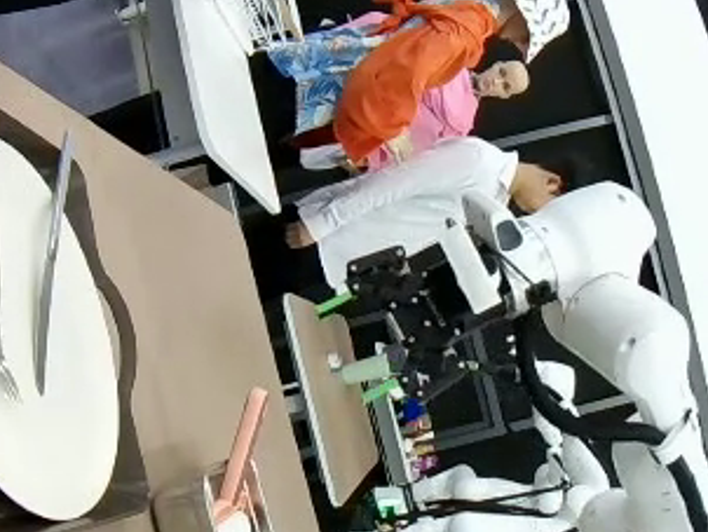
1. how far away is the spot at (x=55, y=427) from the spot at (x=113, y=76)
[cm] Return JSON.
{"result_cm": 304.5}
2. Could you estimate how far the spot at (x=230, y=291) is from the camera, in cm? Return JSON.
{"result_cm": 119.8}
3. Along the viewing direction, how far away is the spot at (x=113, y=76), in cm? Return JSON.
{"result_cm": 334.5}
